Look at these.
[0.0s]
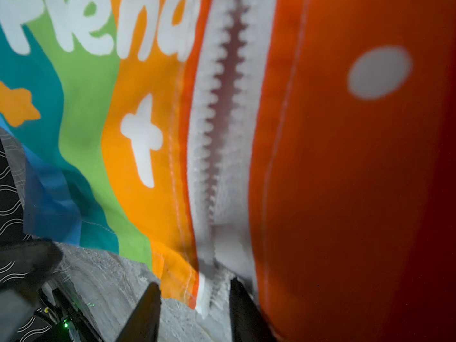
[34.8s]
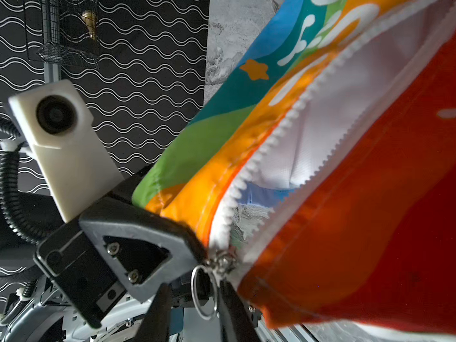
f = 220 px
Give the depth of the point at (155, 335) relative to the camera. ~62 millimetres
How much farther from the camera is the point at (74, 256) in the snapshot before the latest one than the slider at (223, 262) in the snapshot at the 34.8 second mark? 180 millimetres
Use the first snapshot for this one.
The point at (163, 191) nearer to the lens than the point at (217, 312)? yes
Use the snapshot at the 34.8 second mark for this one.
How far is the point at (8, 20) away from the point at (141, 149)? ~405 millimetres
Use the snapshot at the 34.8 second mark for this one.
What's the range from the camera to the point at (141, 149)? ~615 millimetres
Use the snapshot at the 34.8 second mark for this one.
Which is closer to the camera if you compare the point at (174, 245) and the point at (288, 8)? the point at (174, 245)
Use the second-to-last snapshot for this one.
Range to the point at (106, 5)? ~70 millimetres
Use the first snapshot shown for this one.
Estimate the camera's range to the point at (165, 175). ~73 millimetres
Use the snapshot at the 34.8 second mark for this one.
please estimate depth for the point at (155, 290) ~114 millimetres
